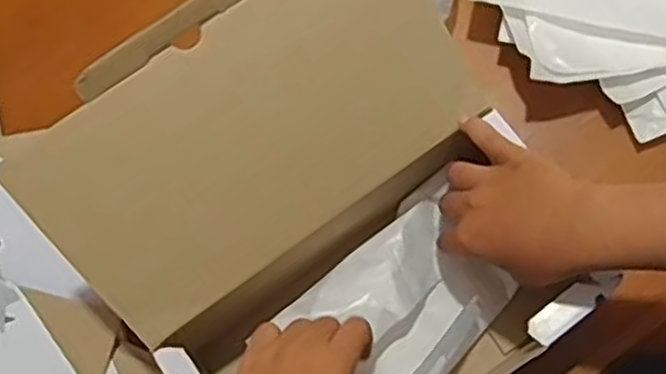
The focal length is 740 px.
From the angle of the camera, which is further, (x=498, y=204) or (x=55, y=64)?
(x=55, y=64)

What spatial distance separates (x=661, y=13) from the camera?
575mm

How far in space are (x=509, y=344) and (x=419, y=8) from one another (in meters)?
0.26

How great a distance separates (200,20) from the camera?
46.1 cm

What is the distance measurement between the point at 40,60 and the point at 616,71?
1.600 feet

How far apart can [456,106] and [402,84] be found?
38mm

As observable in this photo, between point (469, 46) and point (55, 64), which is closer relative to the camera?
point (469, 46)

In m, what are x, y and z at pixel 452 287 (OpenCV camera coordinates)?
(0.092, 0.077, 0.554)

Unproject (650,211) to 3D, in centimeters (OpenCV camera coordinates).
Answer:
(17.6, 1.4, 39.7)

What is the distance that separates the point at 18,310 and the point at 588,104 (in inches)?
18.54

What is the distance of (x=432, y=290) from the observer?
0.56 metres

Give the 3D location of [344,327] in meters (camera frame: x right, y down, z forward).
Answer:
(0.009, 0.093, 0.485)

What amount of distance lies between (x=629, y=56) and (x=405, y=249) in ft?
0.76

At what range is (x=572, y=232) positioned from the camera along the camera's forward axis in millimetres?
421

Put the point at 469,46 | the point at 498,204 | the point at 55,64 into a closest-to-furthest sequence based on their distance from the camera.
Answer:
1. the point at 498,204
2. the point at 469,46
3. the point at 55,64

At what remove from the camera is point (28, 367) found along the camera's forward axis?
57.5 centimetres

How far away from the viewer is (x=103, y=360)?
0.58m

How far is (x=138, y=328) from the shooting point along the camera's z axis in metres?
0.49

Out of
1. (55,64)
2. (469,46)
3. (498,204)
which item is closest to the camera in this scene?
(498,204)

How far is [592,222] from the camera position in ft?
1.36

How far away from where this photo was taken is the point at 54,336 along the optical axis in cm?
58.6

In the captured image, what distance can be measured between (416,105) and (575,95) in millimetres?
171
